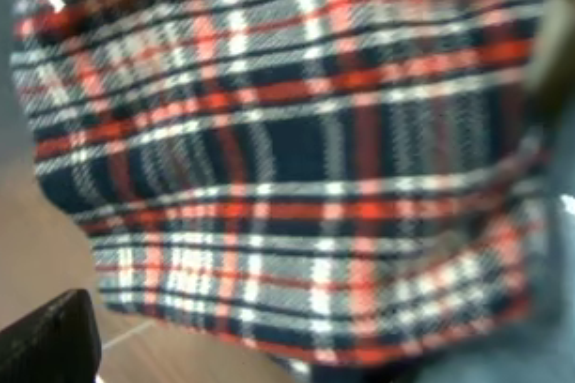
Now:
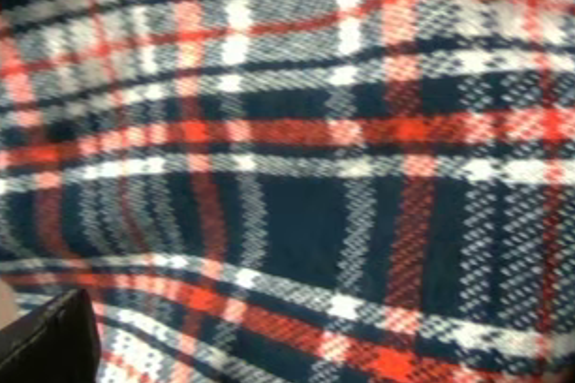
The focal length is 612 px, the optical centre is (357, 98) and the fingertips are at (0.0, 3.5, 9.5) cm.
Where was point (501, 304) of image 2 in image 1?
[419, 164]
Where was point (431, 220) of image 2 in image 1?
[374, 128]
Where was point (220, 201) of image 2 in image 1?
[239, 144]
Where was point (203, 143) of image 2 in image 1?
[223, 107]
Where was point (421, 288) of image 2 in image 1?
[375, 166]
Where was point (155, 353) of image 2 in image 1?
[206, 253]
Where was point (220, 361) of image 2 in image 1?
[258, 241]
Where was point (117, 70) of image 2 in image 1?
[158, 66]
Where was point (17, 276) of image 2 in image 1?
[94, 223]
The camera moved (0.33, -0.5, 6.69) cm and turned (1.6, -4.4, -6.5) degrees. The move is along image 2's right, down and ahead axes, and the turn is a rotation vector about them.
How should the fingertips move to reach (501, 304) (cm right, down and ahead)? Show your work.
Match in image 1: (419, 164)
Lens distortion: small
With the camera's turn undone = (419, 164) rotated by (-1.6, 4.4, 6.5) degrees = (458, 191)
Parallax in y = 191 - 304 = -113 px
Pixels from centre = 191 - 98 = 93 px
Depth = (focal length * move down - pixels from centre * move ahead) / parallax = (612 * (-0.5) - 93 * 6.69) / (-113) = (-306 - 622.17) / (-113) = -928.17 / (-113) = 8.2 cm
Right of the camera = (x - centre x) * depth / focal length = (501 - 357) * 8.2 / 612 = 1.9 cm
Down from the camera = (y - centre y) * depth / focal length = (304 - 98) * 8.2 / 612 = 2.8 cm
Offset = (right, down, depth) - fingertips = (1.9, 2.8, 8.2) - (0.0, 3.5, 9.5) = (1.9, -0.7, -1.3) cm
Is that point where the fingertips would close? maybe
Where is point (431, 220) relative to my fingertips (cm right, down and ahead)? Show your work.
Match in image 1: (374, 128)
Lens distortion: small
With the camera's turn undone = (374, 128) rotated by (-1.6, 4.4, 6.5) degrees = (417, 150)
Parallax in y = 150 - 220 = -70 px
Pixels from centre = 150 - 98 = 52 px
Depth = (focal length * move down - pixels from centre * move ahead) / parallax = (612 * (-0.5) - 52 * 6.69) / (-70) = (-306 - 347.88) / (-70) = -653.88 / (-70) = 9.3 cm
Right of the camera = (x - centre x) * depth / focal length = (431 - 357) * 9.3 / 612 = 1.1 cm
Down from the camera = (y - centre y) * depth / focal length = (220 - 98) * 9.3 / 612 = 1.9 cm
Offset = (right, down, depth) - fingertips = (1.1, 1.9, 9.3) - (0.0, 3.5, 9.5) = (1.1, -1.6, -0.2) cm
Is that point where the fingertips would close? maybe
